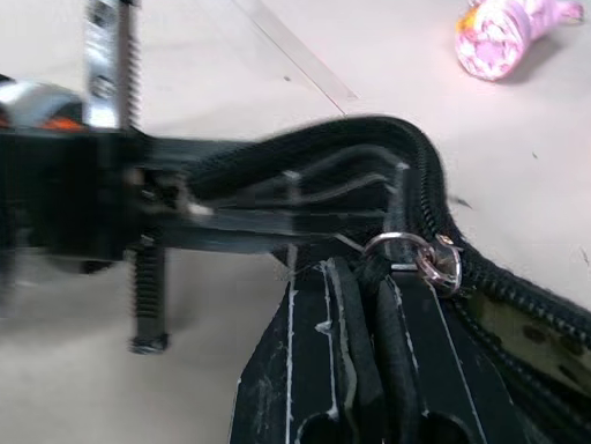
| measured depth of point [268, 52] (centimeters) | 34.8 |
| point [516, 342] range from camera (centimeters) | 8.1 |
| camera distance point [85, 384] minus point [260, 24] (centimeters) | -20.4 |
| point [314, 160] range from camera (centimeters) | 10.4 |
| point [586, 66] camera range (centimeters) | 36.9 |
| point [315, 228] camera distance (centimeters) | 11.0 |
